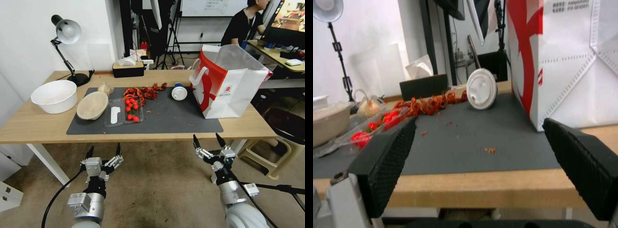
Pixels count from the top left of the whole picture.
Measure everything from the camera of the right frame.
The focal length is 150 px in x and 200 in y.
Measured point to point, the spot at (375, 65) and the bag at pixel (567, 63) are 98.0 cm apart.
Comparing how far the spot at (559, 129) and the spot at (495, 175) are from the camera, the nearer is the spot at (559, 129).
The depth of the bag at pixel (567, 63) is 25.3 cm.
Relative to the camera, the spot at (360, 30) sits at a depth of 86.9 cm.
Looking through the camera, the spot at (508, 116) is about 37.9 cm away.
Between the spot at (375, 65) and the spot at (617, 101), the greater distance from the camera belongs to the spot at (375, 65).
